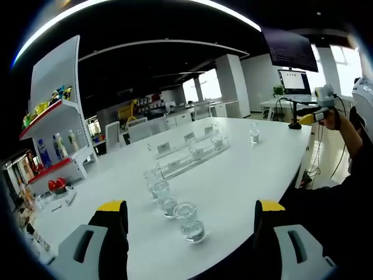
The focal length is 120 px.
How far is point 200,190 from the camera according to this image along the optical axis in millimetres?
340

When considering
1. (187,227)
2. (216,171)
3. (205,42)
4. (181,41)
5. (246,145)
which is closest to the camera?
(187,227)

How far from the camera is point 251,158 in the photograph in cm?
42.9

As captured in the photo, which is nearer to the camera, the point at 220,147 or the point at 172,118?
the point at 220,147

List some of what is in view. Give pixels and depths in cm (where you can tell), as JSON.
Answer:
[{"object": "white table", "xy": [244, 175], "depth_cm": 35.0}, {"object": "clear reagent rack", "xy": [185, 158]}, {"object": "others", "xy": [153, 176], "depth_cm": 32.2}]

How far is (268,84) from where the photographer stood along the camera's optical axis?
3845 mm

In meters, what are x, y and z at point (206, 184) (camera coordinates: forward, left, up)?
(0.359, -0.050, -0.127)

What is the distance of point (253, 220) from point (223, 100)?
196.55 inches

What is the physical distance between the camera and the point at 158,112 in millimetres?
5377

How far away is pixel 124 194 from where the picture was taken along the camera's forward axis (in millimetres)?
382

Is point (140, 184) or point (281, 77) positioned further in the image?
point (281, 77)

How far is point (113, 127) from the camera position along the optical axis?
4.580 ft

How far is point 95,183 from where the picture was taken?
483 mm

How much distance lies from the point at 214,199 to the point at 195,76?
600.7 cm

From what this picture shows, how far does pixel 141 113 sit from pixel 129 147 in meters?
4.597

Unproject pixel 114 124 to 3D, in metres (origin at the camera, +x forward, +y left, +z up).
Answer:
(1.428, 1.020, 0.252)

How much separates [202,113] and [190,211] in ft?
9.713

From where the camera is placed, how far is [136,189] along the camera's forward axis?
0.399 meters
